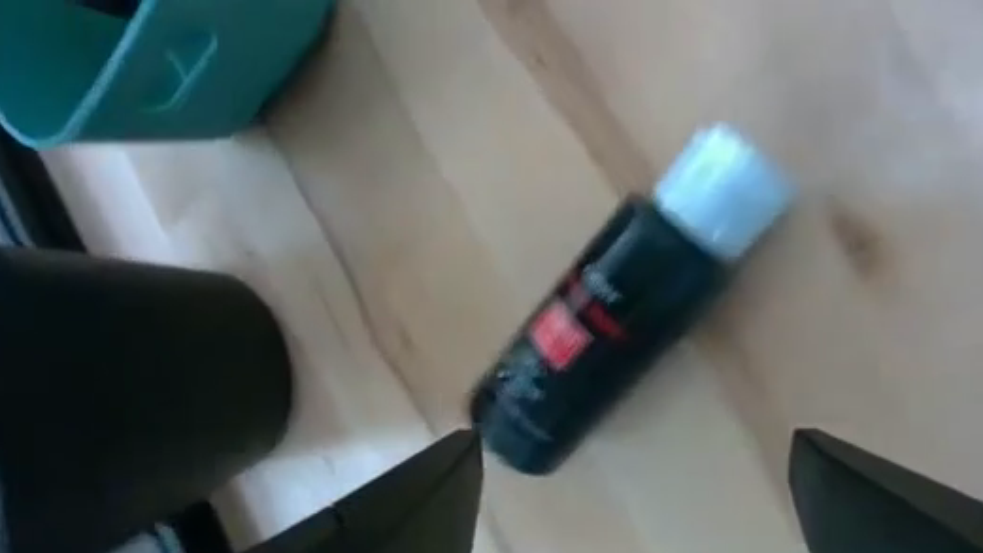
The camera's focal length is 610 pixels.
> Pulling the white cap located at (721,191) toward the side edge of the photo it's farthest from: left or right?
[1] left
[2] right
1
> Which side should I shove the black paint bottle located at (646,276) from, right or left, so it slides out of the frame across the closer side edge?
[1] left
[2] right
1
